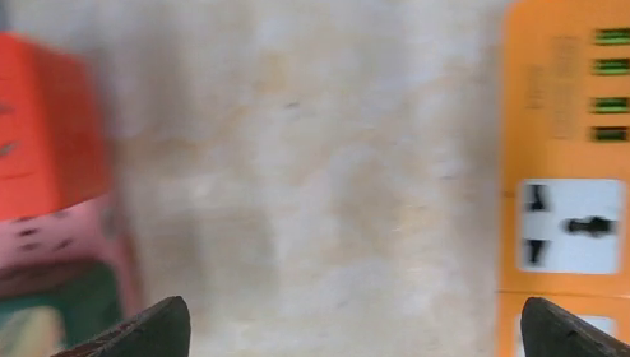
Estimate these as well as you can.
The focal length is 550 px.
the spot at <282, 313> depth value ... 0.26 metres.
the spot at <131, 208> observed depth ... 0.28 metres.
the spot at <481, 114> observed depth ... 0.22 metres.
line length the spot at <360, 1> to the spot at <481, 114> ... 0.07 metres.
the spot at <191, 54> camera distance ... 0.26 metres.
